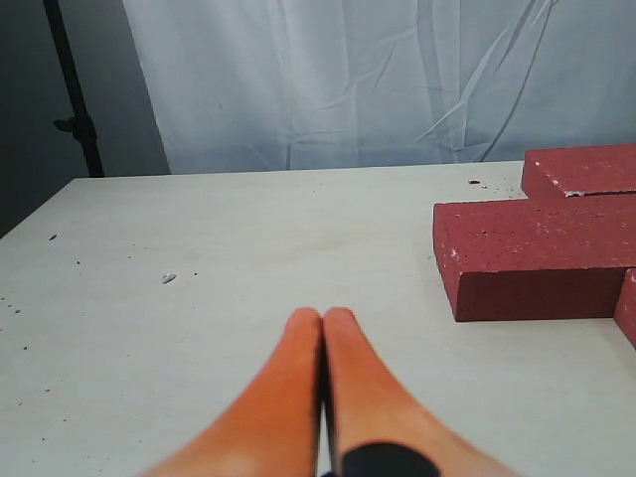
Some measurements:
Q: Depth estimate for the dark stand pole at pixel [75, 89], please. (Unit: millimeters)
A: 729 millimeters
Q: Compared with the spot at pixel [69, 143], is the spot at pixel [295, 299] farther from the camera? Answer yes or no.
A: No
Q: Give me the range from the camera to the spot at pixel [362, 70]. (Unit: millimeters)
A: 694 millimeters
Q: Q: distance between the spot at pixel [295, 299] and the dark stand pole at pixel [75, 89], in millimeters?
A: 513 millimeters
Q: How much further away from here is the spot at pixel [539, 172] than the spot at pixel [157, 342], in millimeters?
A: 137 millimeters
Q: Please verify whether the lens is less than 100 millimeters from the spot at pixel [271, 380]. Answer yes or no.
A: Yes
